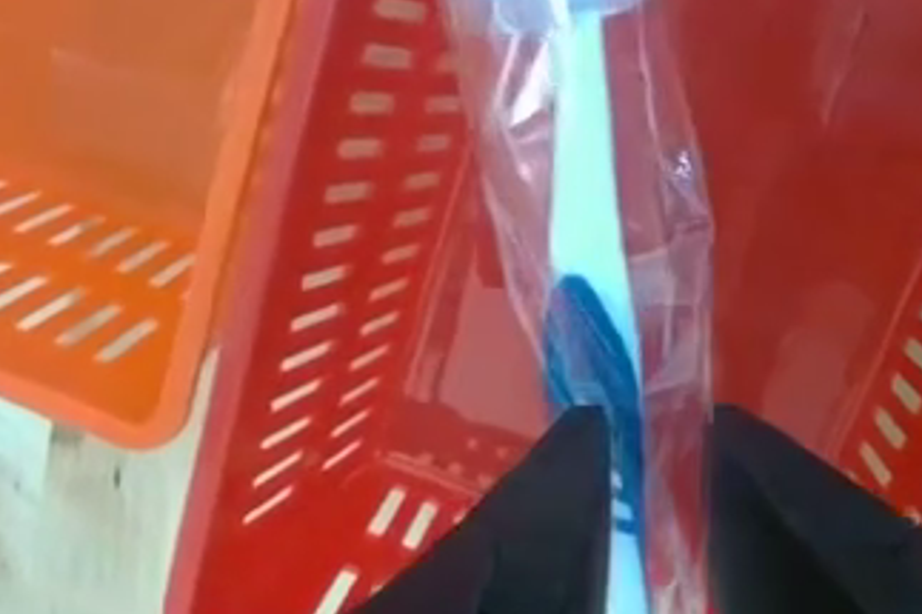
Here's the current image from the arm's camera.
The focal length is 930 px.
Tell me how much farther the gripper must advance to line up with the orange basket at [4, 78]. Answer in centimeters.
8.8 centimeters along the approach axis.
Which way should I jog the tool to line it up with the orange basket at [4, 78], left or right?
Left, judging by the image.
